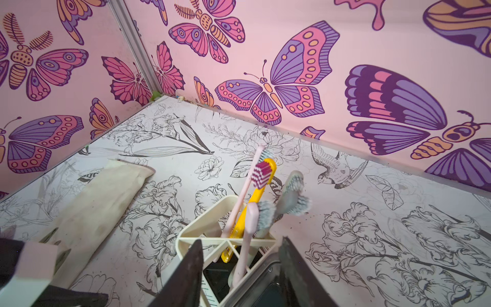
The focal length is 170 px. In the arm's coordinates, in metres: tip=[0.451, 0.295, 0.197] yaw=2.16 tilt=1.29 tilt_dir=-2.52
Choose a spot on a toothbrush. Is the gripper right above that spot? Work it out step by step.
Toothbrush: pixel (263, 173)
Where the gripper would land: (251, 284)
Gap right in the image ≈ 0.015 m
Gap up in the image ≈ 0.050 m
Image right, in the arm's axes = (cos(yaw), sin(yaw)) = (cos(2.16), sin(2.16)) = (-0.556, 0.831)
Image up, in the arm's axes = (-sin(yaw), cos(yaw)) = (-0.831, -0.556)
Move = gap right × image right + gap up × image up = 0.015 × (-0.556, 0.831) + 0.050 × (-0.831, -0.556) = (-0.050, -0.015) m
New position = tip + move = (0.451, 0.295) + (-0.050, -0.015) = (0.401, 0.280) m
Length of the move = √((-0.050)² + (-0.015)²) = 0.052 m
Lined up (within 0.02 m)? 0.052 ≥ 0.02, so no
